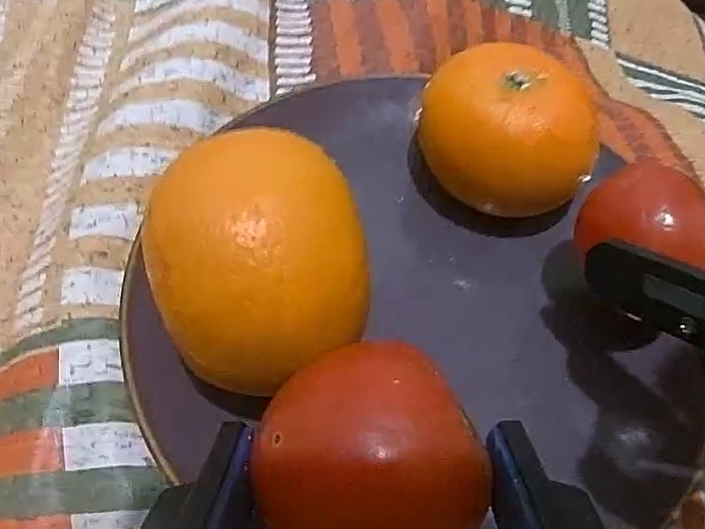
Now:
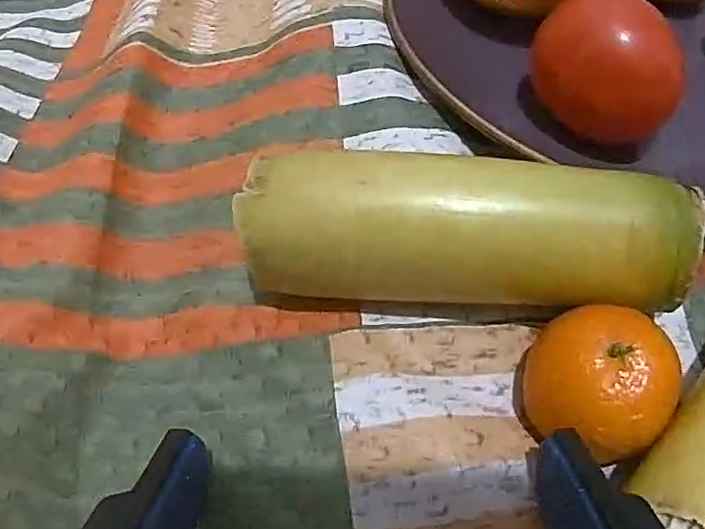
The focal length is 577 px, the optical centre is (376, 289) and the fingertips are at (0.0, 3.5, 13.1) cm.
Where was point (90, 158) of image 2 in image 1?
out of view
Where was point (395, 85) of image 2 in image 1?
[120, 446]
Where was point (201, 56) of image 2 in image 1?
out of view
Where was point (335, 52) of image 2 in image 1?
[61, 393]
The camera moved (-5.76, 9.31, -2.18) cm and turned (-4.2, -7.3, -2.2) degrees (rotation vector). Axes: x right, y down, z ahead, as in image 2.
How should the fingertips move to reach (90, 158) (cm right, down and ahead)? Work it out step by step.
Match in image 1: out of view, so can't triangulate
Depth ≈ 15.7 cm
Right of the camera ≈ -8.7 cm
Down from the camera ≈ -4.0 cm
From the fingertips = (right, down, depth) − fingertips = (-8.7, -4.0, 15.7) − (0.0, 3.5, 13.1) = (-8.7, -7.5, 2.6) cm
Between the fingers? no
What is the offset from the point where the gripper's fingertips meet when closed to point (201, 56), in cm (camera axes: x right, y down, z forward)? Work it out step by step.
Match in image 1: out of view, so can't triangulate
Depth ≈ 19.1 cm
Right of the camera ≈ -6.3 cm
Down from the camera ≈ -8.5 cm
From the fingertips = (right, down, depth) − fingertips = (-6.3, -8.5, 19.1) − (0.0, 3.5, 13.1) = (-6.3, -12.0, 6.0) cm
Between the fingers? no
